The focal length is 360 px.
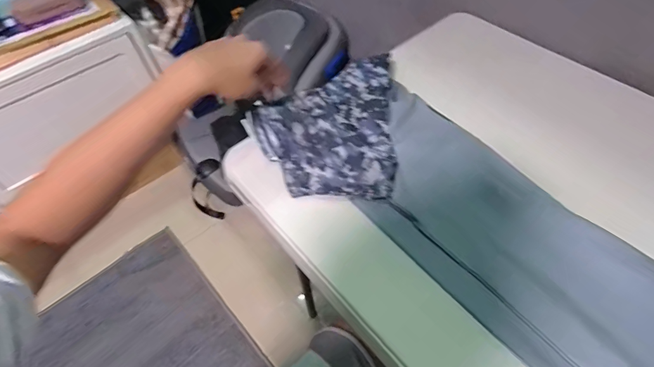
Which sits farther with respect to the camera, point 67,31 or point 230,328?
point 230,328

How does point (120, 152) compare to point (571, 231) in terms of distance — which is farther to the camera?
point (571, 231)

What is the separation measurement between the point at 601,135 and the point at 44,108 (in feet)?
4.19

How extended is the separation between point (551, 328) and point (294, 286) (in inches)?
33.91

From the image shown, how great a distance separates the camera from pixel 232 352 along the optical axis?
106.2cm

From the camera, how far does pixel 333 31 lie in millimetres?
1050

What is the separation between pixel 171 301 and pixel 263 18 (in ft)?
3.13

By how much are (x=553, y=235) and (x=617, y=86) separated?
12.90 inches

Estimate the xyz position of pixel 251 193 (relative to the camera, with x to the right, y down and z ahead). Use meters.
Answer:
(-0.109, 0.015, 0.525)

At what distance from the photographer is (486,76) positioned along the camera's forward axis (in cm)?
71.2

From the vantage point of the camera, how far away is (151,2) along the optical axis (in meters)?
1.05

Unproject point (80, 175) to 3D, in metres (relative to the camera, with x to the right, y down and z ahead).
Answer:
(-0.251, -0.008, 0.368)

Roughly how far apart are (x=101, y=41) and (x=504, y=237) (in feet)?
3.50

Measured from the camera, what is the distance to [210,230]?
4.369 ft

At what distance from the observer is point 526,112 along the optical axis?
2.256 ft

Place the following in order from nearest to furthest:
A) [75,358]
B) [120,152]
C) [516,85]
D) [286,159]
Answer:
[120,152], [286,159], [516,85], [75,358]

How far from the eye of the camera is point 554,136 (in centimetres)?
66.2

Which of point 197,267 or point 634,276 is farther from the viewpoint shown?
point 197,267

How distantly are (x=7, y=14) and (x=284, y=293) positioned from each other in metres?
1.08

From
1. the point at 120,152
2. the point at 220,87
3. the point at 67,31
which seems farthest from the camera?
the point at 67,31

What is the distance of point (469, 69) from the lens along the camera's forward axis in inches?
28.19

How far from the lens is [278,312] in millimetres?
1158

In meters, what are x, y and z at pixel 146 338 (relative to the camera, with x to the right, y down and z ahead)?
(-0.558, 0.481, 1.120)
